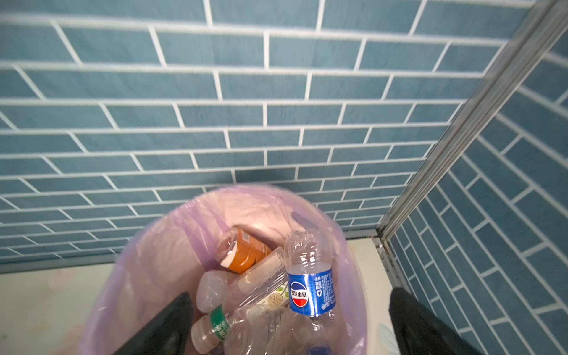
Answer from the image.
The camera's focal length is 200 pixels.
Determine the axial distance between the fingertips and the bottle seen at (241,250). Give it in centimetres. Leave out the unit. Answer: 17.5
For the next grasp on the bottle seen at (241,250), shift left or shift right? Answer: left
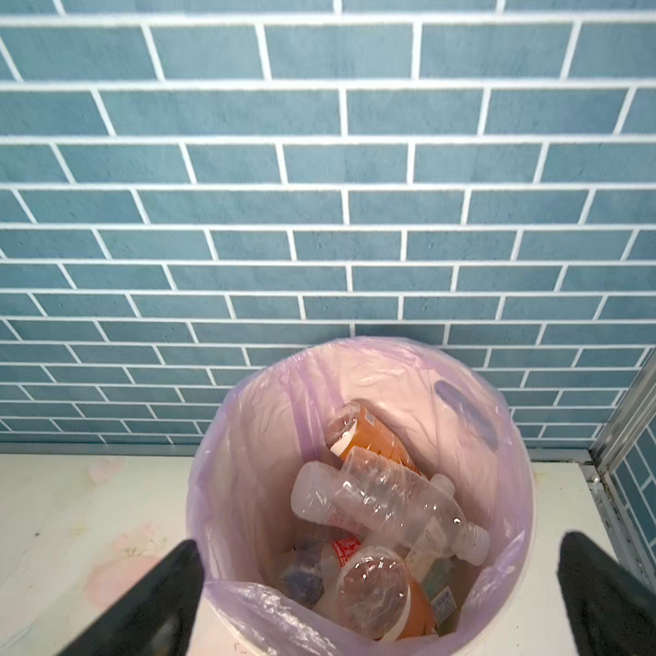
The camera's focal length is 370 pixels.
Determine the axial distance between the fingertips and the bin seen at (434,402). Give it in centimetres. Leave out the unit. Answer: 27.1
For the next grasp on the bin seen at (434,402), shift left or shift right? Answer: right
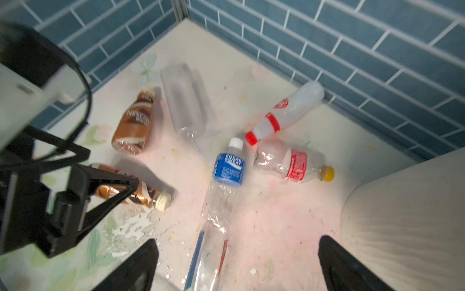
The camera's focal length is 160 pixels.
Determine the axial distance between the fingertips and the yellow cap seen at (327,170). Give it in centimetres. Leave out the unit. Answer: 22.6
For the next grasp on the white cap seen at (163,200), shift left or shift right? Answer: left
